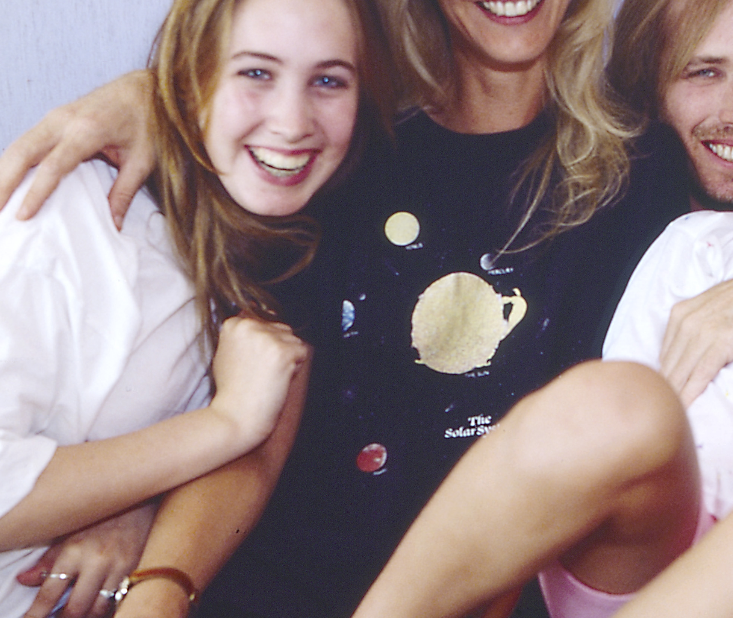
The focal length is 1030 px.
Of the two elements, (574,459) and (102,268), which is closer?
(574,459)

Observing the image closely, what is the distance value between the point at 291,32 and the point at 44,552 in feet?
1.85

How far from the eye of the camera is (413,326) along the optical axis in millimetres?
1136

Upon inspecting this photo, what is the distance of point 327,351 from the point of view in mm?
1140

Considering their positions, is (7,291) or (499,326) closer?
(7,291)

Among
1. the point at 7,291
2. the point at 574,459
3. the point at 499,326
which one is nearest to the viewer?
the point at 574,459

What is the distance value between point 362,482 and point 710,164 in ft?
1.84

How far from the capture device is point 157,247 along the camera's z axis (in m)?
1.08

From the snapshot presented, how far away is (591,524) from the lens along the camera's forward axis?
787 mm

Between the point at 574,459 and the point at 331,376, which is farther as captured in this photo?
the point at 331,376

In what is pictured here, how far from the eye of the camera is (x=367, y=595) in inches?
35.3

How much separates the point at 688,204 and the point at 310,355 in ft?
1.61

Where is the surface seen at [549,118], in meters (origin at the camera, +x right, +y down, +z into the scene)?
(0.22, -0.23, 1.21)

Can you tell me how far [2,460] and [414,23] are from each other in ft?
2.22

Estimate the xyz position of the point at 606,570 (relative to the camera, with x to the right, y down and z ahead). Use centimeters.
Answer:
(20, 22, 84)

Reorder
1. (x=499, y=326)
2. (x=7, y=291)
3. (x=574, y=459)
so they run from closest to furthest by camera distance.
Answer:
(x=574, y=459) → (x=7, y=291) → (x=499, y=326)

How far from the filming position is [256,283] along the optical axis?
1123 millimetres

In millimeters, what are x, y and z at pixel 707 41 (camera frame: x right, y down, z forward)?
(403, -317, 1187)

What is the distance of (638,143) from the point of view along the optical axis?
121 centimetres

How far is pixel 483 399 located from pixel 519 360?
6 centimetres

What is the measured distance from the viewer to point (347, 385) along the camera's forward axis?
114 centimetres

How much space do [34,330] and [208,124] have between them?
28 cm

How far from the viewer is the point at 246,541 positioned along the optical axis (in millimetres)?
1089
